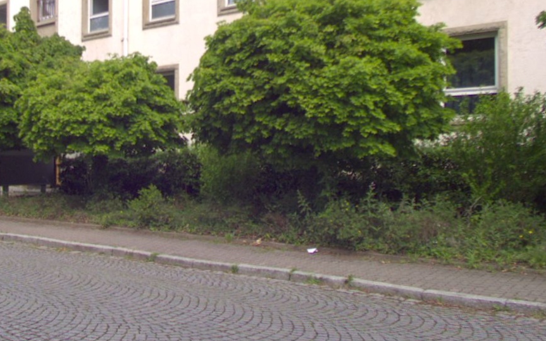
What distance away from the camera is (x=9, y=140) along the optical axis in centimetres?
1580

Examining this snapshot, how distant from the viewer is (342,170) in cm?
1336

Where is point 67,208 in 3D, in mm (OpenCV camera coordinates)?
(-5183, 963, 15470)

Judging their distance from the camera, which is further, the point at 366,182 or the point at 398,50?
the point at 366,182

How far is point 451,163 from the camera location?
13764mm

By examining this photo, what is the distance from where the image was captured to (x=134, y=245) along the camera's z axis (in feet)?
37.5

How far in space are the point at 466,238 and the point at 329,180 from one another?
216 centimetres

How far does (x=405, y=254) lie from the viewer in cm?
1030

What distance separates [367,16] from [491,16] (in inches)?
200

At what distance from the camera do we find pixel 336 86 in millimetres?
10017

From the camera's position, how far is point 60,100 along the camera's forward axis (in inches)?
551

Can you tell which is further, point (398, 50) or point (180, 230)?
point (180, 230)

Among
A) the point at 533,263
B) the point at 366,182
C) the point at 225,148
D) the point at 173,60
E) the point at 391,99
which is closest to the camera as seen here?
the point at 533,263

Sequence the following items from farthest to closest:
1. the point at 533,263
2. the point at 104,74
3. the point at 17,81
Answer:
the point at 17,81, the point at 104,74, the point at 533,263

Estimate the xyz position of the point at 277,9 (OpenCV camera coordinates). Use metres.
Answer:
(0.06, -2.72, 11.14)

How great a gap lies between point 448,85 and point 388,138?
1.21 metres

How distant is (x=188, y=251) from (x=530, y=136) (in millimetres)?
5728

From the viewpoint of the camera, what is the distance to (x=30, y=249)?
11641 millimetres

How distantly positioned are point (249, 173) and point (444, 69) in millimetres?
5430

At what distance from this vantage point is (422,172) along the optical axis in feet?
45.9

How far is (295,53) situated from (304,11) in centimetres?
95

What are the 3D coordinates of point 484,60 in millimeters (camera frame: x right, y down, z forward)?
(4609, -2441, 15528)

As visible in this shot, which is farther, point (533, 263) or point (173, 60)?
point (173, 60)
